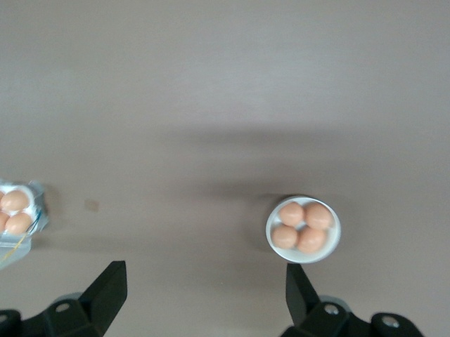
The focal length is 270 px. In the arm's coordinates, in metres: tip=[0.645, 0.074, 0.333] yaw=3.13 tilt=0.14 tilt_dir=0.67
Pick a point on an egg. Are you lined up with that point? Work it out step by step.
Egg: at (291, 213)
Where the gripper would land: (238, 165)
Error right in the image ≈ 0.088 m
Error up in the image ≈ -0.070 m
Image right, in the arm's axes = (cos(yaw), sin(yaw)) = (cos(3.13), sin(3.13)) = (-1.000, 0.012)
Image up, in the arm's axes = (-sin(yaw), cos(yaw)) = (-0.012, -1.000)
Move = error right · image right + error up · image up = 0.088 · (-1.000, 0.012) + (-0.070) · (-0.012, -1.000) = (-0.087, 0.071) m
Goal = tip + move = (0.645, 0.074) + (-0.087, 0.071) = (0.558, 0.145) m
Length of the move = √((-0.087)² + 0.071²) = 0.112 m
Lined up (within 0.02 m)? 0.112 ≥ 0.02, so no
